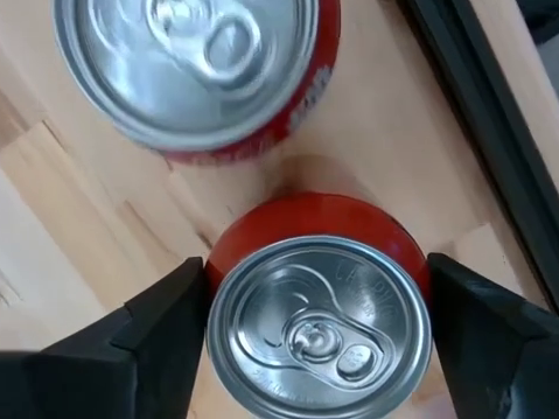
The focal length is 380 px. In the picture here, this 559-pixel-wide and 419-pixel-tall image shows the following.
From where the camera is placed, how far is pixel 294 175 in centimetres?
20.1

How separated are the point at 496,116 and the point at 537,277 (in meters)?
0.10

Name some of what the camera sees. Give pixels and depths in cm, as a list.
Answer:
- upright red can (315, 314): 8.3 cm

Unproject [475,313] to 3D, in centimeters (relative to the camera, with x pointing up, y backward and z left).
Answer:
(-2.1, -7.6, -3.9)

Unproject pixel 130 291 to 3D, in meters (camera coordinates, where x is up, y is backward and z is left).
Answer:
(-0.049, -0.221, 0.089)

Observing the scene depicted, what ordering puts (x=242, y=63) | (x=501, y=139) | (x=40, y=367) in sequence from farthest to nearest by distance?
1. (x=501, y=139)
2. (x=242, y=63)
3. (x=40, y=367)

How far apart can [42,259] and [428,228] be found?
22.2 cm

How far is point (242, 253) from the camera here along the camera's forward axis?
0.282ft

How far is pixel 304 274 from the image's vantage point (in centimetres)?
8.2

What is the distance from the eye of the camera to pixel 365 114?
0.19 metres

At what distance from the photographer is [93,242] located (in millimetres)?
213

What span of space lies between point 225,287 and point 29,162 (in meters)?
0.18

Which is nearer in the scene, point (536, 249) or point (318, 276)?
point (318, 276)

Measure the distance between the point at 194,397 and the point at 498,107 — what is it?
9.30 inches

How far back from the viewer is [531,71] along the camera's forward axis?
0.18 metres

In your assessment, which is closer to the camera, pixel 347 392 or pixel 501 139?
pixel 347 392

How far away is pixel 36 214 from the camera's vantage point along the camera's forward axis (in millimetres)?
210

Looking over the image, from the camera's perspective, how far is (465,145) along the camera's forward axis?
19.5 centimetres
